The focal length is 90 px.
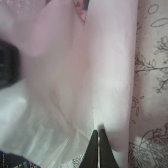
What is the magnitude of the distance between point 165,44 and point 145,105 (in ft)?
0.138

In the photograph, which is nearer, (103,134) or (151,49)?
(151,49)

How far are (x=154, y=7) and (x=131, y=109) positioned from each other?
0.072m

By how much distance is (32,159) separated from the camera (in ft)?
0.267

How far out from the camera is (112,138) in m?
0.081

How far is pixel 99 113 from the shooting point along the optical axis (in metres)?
0.092

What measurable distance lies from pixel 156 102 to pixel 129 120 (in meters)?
0.027

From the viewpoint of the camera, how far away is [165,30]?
53 mm

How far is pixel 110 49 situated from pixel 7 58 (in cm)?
6.1

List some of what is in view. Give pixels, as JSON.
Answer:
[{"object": "napkin", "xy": [82, 73]}]

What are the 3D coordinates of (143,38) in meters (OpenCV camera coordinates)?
(0.044, -0.032, 0.063)

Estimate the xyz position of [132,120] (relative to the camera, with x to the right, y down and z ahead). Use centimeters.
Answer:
(4.1, 2.9, 7.4)

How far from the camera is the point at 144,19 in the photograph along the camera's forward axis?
62 mm

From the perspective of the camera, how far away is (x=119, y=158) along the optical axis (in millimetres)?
80

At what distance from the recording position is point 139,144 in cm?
7.1

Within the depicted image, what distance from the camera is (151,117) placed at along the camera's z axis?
63mm

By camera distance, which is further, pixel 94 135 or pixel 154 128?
pixel 94 135
